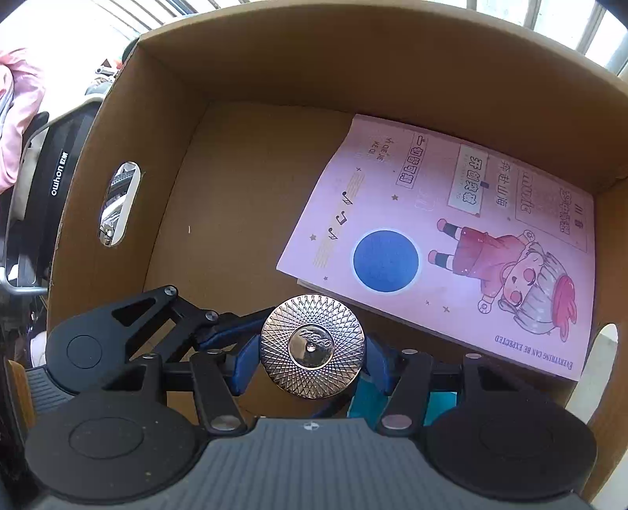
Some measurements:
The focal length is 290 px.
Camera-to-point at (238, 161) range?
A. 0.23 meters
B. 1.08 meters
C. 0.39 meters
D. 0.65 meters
A

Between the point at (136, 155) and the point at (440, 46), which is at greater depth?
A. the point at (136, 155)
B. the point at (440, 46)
A

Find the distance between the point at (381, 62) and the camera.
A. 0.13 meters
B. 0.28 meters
A

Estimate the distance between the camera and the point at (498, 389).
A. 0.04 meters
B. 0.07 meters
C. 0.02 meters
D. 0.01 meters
B

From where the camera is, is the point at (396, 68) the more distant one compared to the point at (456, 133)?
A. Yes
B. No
B

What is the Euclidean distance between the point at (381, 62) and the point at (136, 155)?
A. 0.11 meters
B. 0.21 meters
B

